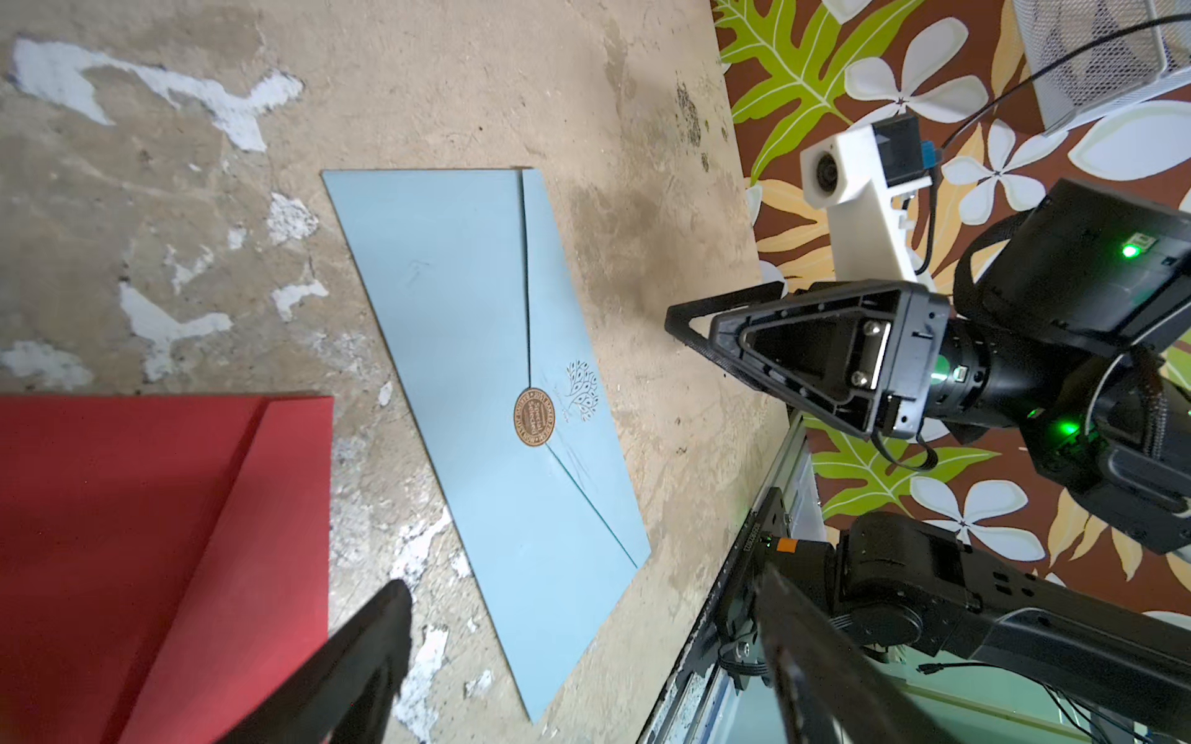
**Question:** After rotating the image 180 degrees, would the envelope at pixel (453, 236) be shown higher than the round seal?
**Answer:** No.

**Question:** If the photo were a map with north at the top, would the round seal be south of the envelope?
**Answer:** Yes.

